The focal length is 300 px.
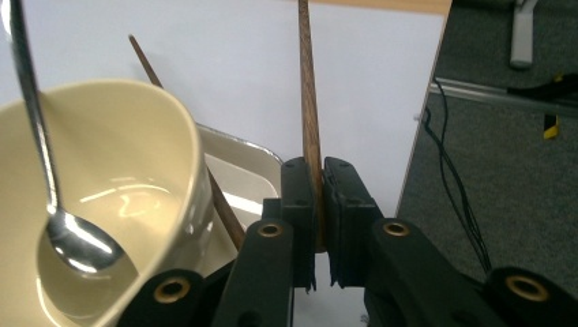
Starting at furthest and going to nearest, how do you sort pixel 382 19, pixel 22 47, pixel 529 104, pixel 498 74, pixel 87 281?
pixel 498 74 → pixel 529 104 → pixel 382 19 → pixel 22 47 → pixel 87 281

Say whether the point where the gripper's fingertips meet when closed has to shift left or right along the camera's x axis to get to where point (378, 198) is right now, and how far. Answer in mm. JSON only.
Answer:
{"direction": "right", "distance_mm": 40}

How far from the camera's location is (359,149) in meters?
0.182

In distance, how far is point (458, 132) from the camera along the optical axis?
3.285 ft

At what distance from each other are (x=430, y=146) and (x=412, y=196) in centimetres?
20.9

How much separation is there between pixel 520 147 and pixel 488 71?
0.369 metres

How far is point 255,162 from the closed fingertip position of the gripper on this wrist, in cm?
6.5

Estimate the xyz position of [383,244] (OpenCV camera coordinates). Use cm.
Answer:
(2.1, 1.8, 6.4)

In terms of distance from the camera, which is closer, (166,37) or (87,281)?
(87,281)

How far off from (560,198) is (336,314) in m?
1.029

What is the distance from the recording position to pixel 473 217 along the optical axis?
828 millimetres

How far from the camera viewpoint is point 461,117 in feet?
3.401

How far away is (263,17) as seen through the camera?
0.285 m

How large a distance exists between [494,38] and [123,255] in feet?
5.191

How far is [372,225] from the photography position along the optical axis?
0.234ft

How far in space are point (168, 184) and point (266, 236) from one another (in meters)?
0.106

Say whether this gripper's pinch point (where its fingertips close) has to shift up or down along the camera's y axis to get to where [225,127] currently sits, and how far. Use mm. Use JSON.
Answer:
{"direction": "up", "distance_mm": 31}

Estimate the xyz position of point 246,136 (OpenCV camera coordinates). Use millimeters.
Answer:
(-28, -18, 198)

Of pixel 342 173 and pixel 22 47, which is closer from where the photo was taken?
pixel 342 173

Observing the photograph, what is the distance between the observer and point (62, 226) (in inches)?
4.51

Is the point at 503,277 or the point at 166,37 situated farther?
the point at 166,37

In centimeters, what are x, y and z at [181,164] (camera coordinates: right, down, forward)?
(-5.1, 0.0, 14.1)

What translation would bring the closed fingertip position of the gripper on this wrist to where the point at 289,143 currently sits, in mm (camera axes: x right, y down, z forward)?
(-8, -19, 78)

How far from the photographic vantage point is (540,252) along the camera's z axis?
758 millimetres

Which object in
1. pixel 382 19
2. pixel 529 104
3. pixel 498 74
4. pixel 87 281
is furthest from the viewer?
pixel 498 74

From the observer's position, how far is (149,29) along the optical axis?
0.968 feet

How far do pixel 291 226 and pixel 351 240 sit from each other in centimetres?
1.8
